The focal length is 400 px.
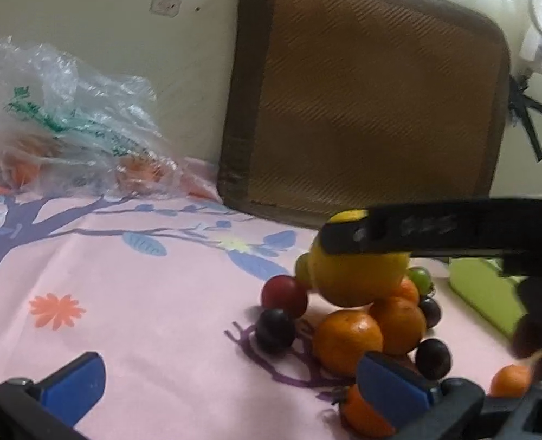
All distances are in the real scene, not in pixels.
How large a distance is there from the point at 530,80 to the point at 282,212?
454mm

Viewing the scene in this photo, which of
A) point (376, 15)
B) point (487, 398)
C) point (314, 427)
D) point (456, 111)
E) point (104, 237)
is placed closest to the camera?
point (487, 398)

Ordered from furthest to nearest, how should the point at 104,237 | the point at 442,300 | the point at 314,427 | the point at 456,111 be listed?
the point at 456,111 > the point at 442,300 > the point at 104,237 > the point at 314,427

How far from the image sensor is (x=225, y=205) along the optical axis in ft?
1.51

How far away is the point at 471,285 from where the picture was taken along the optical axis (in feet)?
1.18

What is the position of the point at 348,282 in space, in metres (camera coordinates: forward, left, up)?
(0.229, -0.045, -0.035)

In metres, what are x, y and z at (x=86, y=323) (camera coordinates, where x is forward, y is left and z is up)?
(0.196, 0.099, -0.054)

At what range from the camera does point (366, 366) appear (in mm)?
130

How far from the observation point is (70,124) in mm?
347

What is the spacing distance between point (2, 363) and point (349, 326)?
0.590 ft

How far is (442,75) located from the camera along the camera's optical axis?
47.5 centimetres

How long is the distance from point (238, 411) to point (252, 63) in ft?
1.30

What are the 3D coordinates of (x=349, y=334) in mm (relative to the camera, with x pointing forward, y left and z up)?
(209, -43, -61)

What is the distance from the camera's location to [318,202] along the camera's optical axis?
20.11 inches

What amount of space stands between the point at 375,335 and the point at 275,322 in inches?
2.25

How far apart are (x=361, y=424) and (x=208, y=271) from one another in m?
0.16

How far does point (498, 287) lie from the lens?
31.1cm

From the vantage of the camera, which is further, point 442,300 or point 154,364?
point 442,300

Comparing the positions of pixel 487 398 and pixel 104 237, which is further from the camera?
pixel 104 237

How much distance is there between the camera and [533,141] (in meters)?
0.55

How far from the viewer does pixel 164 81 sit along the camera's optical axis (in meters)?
0.46

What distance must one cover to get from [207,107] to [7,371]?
0.39 m

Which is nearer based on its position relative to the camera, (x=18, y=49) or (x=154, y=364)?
(x=154, y=364)
